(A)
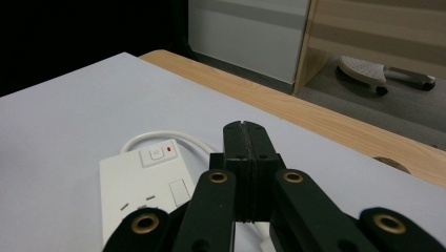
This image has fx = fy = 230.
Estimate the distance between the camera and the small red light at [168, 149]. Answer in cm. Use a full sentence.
From where the picture was taken, the small red light at [168, 149] is about 25.4 centimeters away.

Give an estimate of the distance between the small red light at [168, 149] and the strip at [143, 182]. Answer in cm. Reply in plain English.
Straight-line distance, the small red light at [168, 149] to the strip at [143, 182]: 4.5 centimeters.

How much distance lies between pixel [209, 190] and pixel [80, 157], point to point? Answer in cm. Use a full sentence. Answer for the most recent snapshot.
The distance of pixel [209, 190] from pixel [80, 157] is about 27.9 centimeters.

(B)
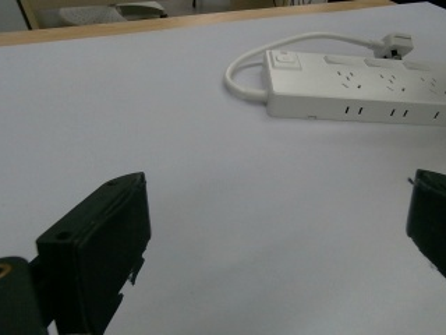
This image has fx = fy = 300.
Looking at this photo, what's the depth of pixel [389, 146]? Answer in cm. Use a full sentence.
Pixel [389, 146] appears at a camera distance of 25.1 centimeters.

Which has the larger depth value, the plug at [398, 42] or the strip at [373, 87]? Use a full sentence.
As for the plug at [398, 42] and the strip at [373, 87], the farther away is the plug.

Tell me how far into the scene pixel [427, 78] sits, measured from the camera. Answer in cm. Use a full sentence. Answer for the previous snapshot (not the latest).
The photo places pixel [427, 78] at a depth of 150.1 centimeters.

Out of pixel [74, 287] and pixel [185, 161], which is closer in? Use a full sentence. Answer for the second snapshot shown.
From the camera's viewpoint, the closer of pixel [74, 287] and pixel [185, 161] is pixel [74, 287].

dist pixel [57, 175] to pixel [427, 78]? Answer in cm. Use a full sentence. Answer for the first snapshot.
Taking depth into account, pixel [57, 175] and pixel [427, 78] are 201.6 centimeters apart.

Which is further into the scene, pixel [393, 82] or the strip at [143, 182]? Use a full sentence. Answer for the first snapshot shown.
For pixel [393, 82] versus the strip at [143, 182], the deeper object is pixel [393, 82].

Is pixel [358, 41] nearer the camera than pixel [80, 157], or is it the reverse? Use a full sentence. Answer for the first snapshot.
For pixel [358, 41] versus pixel [80, 157], closer to the camera is pixel [80, 157].

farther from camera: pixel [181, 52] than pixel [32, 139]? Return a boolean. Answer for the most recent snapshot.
True

